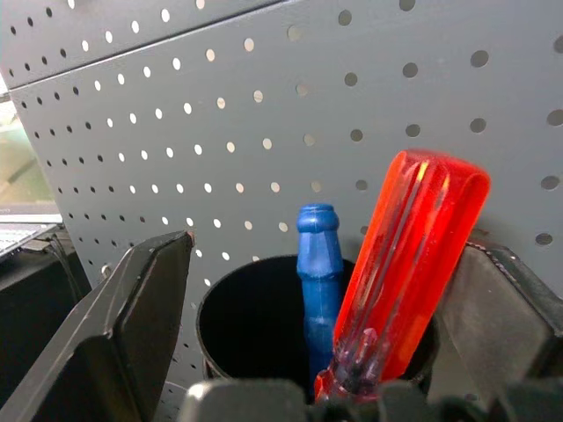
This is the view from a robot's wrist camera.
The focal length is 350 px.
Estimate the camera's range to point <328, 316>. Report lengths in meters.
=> 0.147
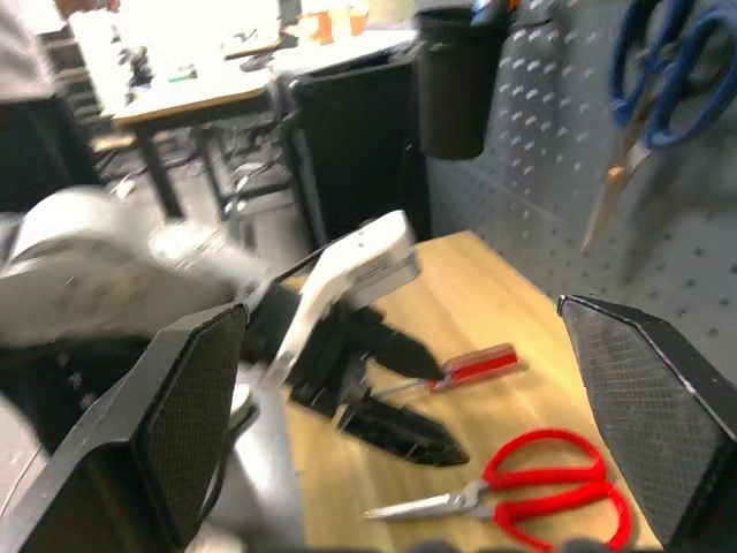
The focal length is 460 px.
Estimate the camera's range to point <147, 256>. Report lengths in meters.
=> 0.210
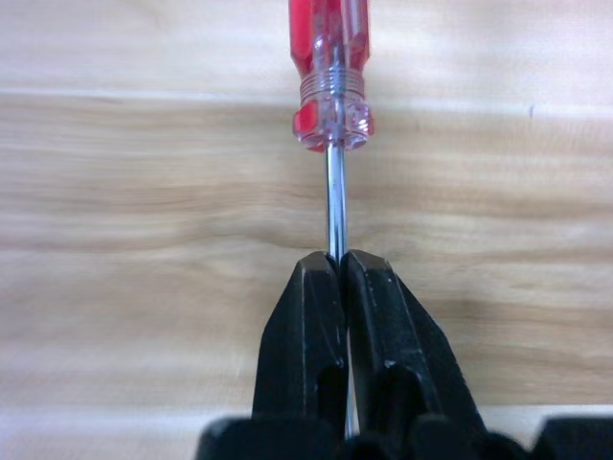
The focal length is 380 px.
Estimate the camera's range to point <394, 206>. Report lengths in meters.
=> 0.164
